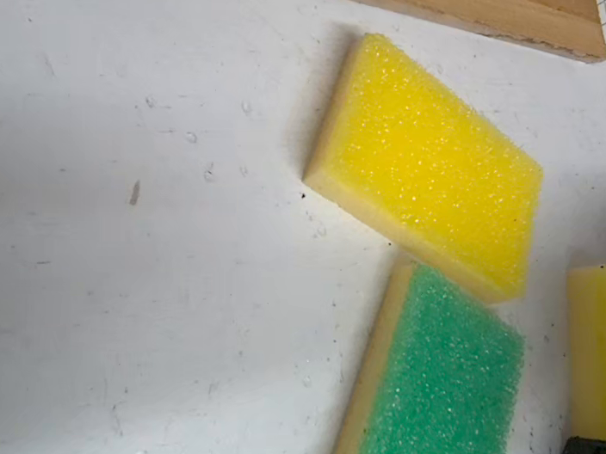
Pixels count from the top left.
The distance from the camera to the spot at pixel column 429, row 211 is 24.6 centimetres.
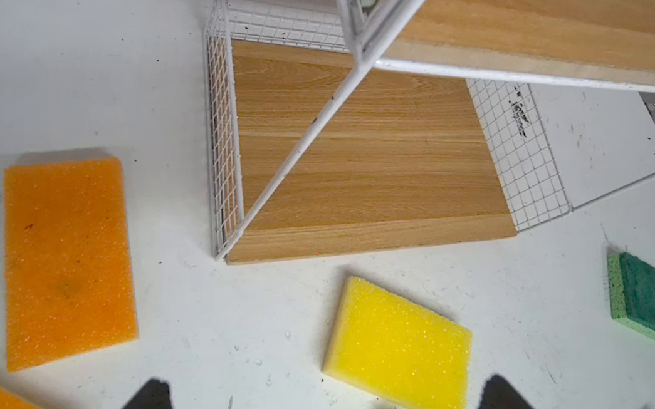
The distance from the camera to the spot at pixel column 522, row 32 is 13.9 centimetres.
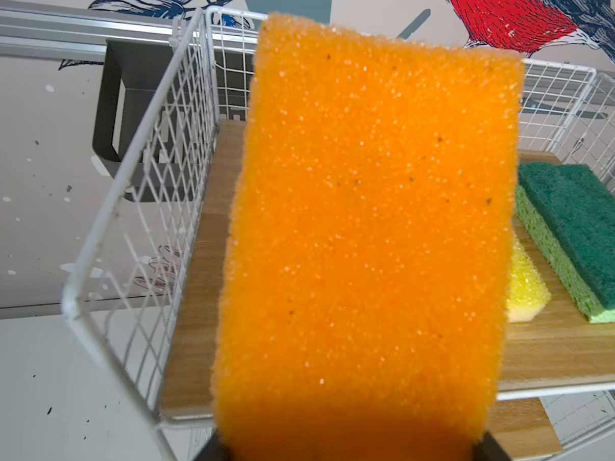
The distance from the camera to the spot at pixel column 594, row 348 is 16.1 centimetres.
